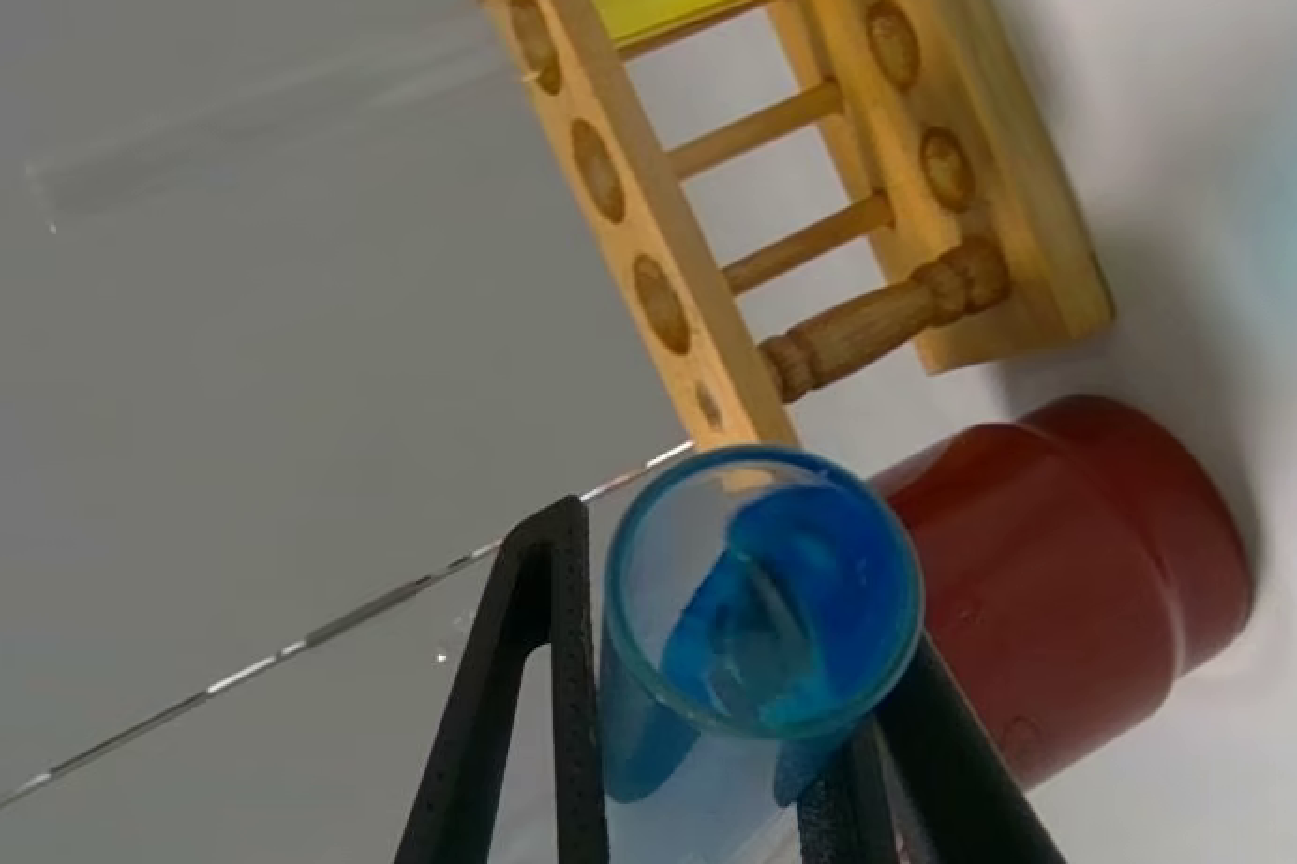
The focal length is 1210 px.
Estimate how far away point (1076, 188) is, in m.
0.255
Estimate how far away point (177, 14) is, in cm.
42.2
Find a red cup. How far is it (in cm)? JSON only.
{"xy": [1058, 506], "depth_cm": 25.4}
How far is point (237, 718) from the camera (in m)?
0.441
